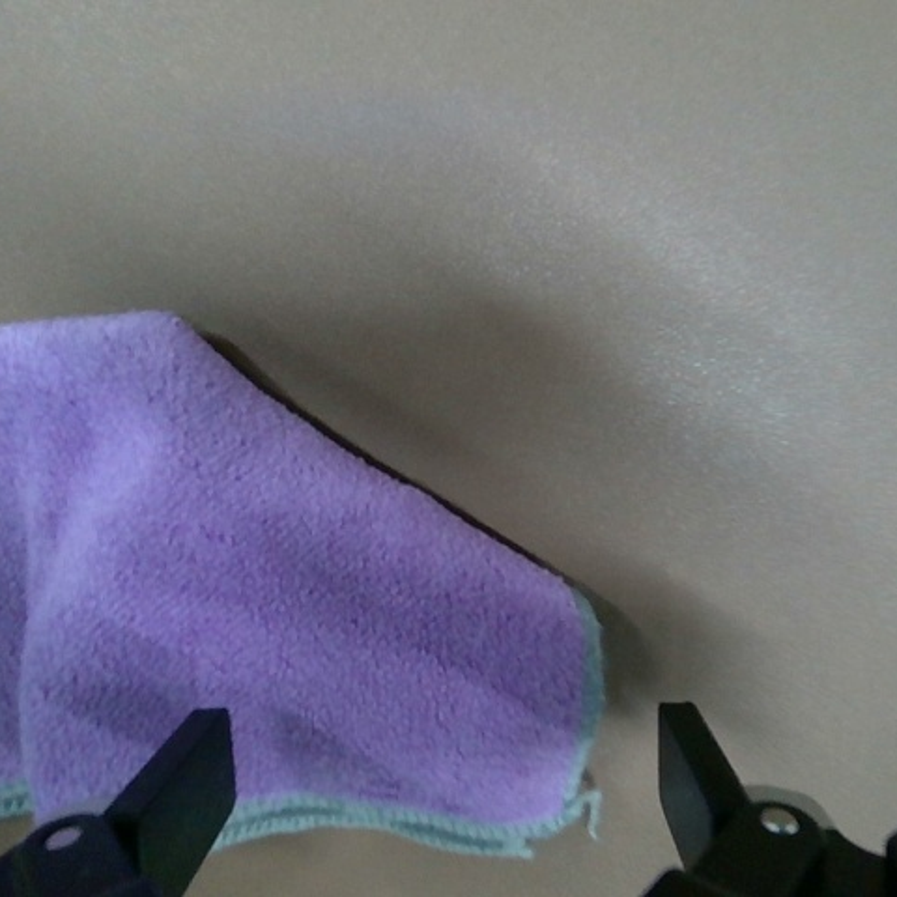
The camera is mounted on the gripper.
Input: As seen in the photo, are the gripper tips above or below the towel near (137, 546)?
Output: below
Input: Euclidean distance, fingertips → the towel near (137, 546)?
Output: 7.8 cm
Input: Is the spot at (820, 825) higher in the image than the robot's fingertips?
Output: no
